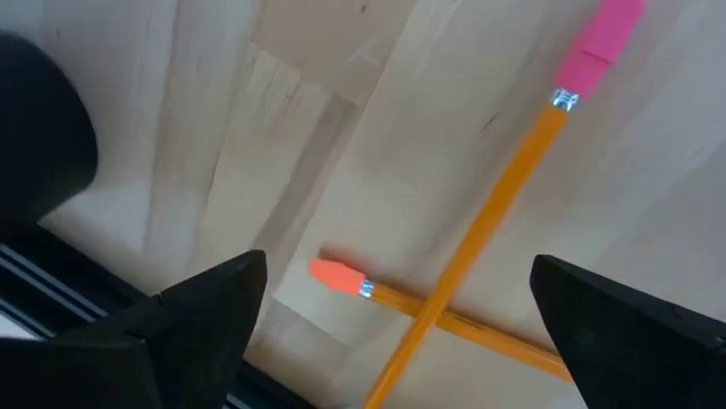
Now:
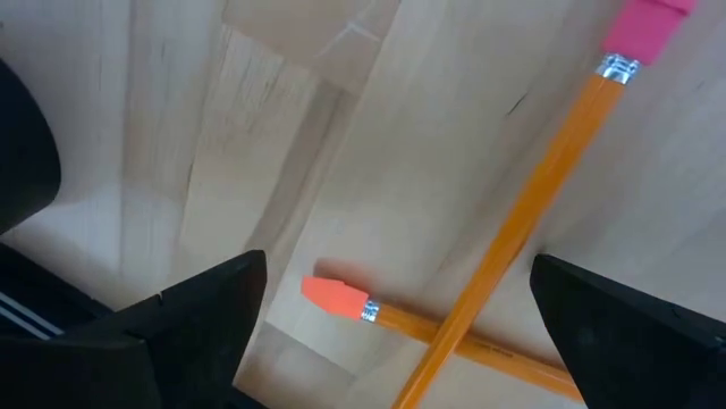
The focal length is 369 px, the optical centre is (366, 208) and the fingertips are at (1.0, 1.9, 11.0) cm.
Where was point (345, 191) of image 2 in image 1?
[348, 187]
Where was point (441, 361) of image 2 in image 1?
[423, 334]
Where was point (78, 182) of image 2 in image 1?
[114, 173]
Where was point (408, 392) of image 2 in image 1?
[394, 363]
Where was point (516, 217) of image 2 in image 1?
[487, 210]
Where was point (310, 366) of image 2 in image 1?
[311, 339]
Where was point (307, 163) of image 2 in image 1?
[318, 162]
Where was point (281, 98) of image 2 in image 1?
[298, 107]
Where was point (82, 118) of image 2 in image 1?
[122, 118]
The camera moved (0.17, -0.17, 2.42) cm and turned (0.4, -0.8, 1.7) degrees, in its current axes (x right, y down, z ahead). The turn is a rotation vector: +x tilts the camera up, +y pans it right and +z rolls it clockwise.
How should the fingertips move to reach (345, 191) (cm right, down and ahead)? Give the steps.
Match in image 1: (348, 187)
Lens distortion: small
With the camera's turn undone = (348, 187) rotated by (-0.4, 0.8, -1.7) degrees = (353, 190)
Shift in x = 353 − 345 = 8 px, too small to triangulate
Depth ≈ 12.1 cm
Right of the camera = (x − centre x) × depth / focal length = (345 − 366) × 12.1 / 369 = -0.7 cm
Down from the camera = (y − centre y) × depth / focal length = (191 − 208) × 12.1 / 369 = -0.6 cm
Offset = (right, down, depth) − fingertips = (-0.7, -0.6, 12.1) − (1.0, 1.9, 11.0) = (-1.7, -2.5, 1.1) cm
If I closed now, would that point be between the fingertips? no
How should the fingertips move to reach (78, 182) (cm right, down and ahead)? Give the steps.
Match in image 1: (114, 173)
Lens distortion: small
With the camera's turn undone = (114, 173) rotated by (-0.4, 0.8, -1.7) degrees = (121, 183)
Shift in x = 121 − 78 = 43 px
Pixels from centre = 121 − 366 = -245 px
Depth = (focal length × move right − pixels from centre × move ahead) / shift = (369 × 0.17 − (-245) × 2.42) / 43 = (62.73 − (-592.9)) / 43 = 655.63 / 43 = 15.2 cm
Right of the camera ≈ -12.0 cm
Down from the camera ≈ -1.1 cm
Offset = (right, down, depth) − fingertips = (-12.0, -1.1, 15.2) − (1.0, 1.9, 11.0) = (-13.0, -3.0, 4.2) cm
If I closed now, would that point be between the fingertips? no
